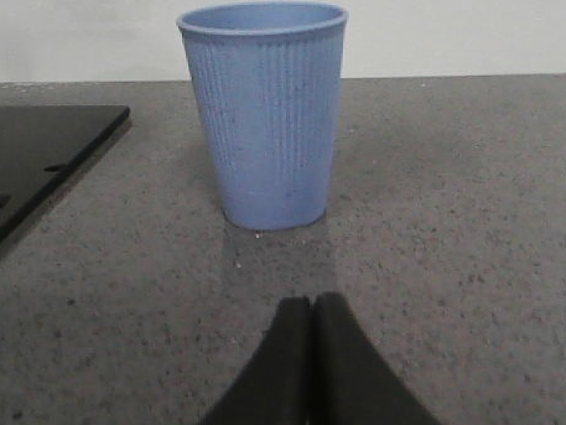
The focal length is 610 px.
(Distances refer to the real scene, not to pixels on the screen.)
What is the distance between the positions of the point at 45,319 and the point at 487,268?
0.195 m

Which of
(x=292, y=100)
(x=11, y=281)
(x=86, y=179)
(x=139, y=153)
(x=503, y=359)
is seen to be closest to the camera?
(x=503, y=359)

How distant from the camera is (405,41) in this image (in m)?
0.565

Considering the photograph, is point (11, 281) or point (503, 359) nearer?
point (503, 359)

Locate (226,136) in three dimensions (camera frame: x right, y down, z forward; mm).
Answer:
(-27, -36, 286)

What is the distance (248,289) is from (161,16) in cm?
37.0

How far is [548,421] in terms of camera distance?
0.202m

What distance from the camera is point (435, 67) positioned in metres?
0.579

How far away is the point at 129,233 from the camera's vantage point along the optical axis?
1.064 feet

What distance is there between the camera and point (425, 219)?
324mm

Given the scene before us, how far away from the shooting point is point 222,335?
0.248 m

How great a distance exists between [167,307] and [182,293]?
11mm

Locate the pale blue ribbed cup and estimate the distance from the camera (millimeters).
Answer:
(265, 114), 268 millimeters

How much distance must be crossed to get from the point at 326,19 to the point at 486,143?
17.6cm

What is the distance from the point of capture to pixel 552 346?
0.767 feet

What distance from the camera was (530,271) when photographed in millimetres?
278

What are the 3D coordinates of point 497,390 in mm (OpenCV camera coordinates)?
(75, 62, 215)

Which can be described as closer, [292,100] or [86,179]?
[292,100]
